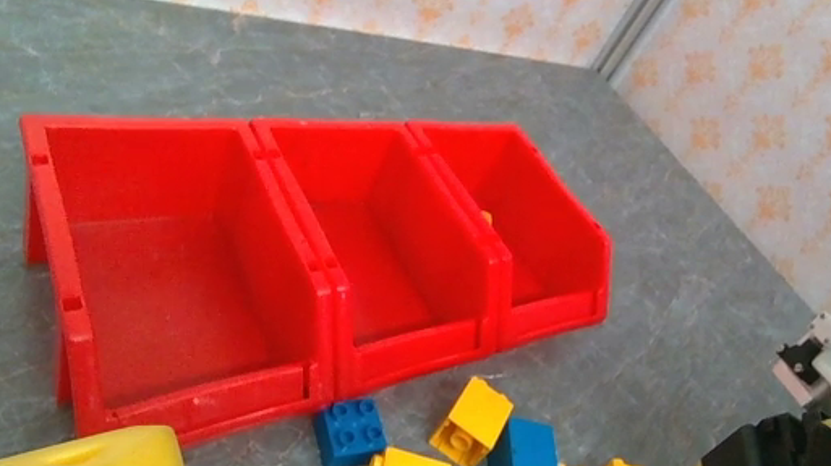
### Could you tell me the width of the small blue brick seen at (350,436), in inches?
1.4 inches

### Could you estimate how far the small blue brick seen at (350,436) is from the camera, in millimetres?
348 millimetres

